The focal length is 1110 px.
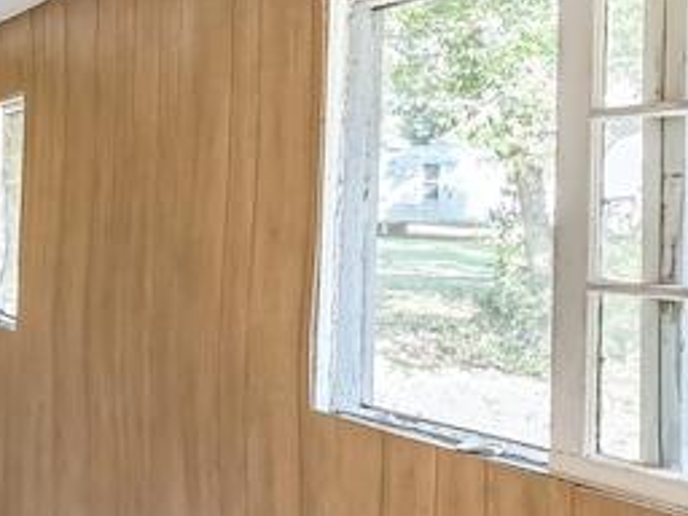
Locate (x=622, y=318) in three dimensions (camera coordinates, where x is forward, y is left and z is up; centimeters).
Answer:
(136, -32, -7)

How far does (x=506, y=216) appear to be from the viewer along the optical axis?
1.55 metres

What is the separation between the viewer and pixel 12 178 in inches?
134

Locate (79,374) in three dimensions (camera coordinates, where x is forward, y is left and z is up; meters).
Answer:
(2.68, 0.66, -0.29)

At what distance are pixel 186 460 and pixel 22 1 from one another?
156 centimetres

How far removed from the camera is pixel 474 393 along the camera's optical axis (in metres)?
1.59

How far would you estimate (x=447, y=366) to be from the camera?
165cm

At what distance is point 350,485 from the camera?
1.71m

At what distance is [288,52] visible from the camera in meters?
1.91

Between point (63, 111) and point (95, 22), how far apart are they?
0.94 ft

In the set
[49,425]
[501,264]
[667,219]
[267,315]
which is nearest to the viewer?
[667,219]

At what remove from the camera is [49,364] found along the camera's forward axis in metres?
2.87

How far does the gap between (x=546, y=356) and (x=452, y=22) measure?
0.52m

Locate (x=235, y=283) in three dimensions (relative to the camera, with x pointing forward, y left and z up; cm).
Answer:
(203, 20, -5)

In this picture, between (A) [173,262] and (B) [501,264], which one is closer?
(B) [501,264]

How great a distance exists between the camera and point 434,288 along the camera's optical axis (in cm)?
169

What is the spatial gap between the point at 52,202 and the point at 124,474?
84 centimetres

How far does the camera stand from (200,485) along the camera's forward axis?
213 centimetres

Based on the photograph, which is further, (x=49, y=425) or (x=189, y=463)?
(x=49, y=425)

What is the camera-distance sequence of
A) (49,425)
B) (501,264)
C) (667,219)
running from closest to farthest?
(667,219) < (501,264) < (49,425)

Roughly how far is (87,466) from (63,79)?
1019 millimetres

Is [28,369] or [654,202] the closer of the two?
[654,202]

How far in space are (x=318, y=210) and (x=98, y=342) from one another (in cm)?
97
